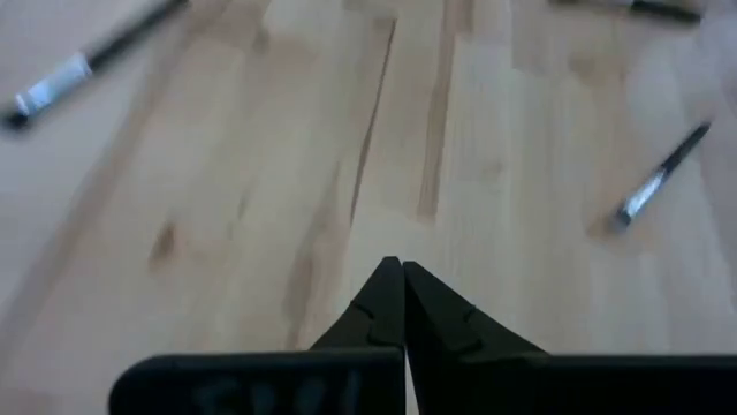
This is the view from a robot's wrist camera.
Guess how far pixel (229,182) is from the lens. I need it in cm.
About 19.1 centimeters.
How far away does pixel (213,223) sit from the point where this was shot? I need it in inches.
Approximately 7.1 inches.
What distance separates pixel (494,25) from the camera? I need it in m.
Roughly 0.279 meters from the viewpoint.
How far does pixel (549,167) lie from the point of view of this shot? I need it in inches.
It's roughly 9.0 inches from the lens.
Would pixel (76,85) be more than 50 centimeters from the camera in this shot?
Nope.
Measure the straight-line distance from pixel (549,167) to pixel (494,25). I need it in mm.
Estimated: 125 millimeters.
